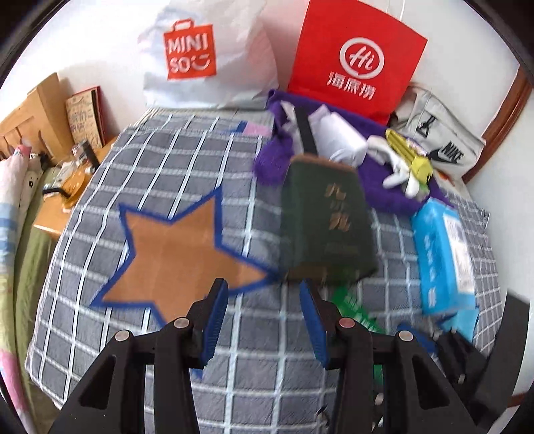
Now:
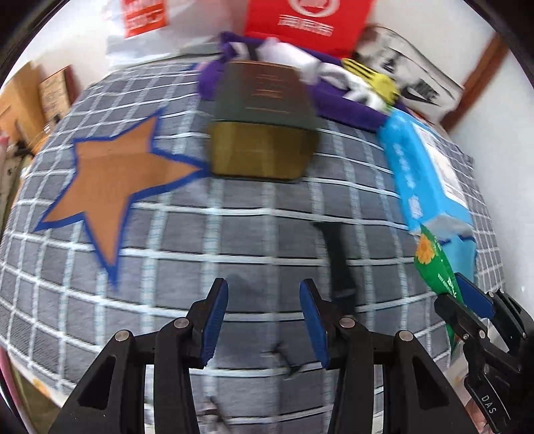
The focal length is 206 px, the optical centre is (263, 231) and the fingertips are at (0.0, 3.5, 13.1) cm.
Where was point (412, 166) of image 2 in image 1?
[435, 260]
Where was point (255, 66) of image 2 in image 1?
[320, 169]
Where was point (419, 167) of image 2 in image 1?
[441, 263]
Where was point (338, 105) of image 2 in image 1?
[383, 199]
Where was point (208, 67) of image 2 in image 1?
[265, 148]
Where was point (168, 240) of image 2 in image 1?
[244, 341]
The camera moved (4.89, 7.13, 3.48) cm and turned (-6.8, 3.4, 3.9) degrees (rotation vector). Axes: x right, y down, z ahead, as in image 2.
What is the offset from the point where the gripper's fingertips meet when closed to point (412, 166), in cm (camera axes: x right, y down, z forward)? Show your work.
In image 1: (435, 260)
Lens distortion: too large to triangulate
Estimated depth ~ 17.5 cm
Right of the camera ~ 16.4 cm
Down from the camera ~ -7.2 cm
From the fingertips = (right, down, depth) - fingertips = (16.4, -7.2, 17.5) - (0.0, 3.5, 13.1) = (16.4, -10.7, 4.4) cm
Between the fingers? no
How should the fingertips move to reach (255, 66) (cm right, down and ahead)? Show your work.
In image 1: (320, 169)
Lens distortion: too large to triangulate
Estimated depth ~ 15.0 cm
Right of the camera ~ -0.8 cm
Down from the camera ~ -15.8 cm
From the fingertips = (right, down, depth) - fingertips = (-0.8, -15.8, 15.0) - (0.0, 3.5, 13.1) = (-0.8, -19.3, 1.9) cm
Between the fingers? no
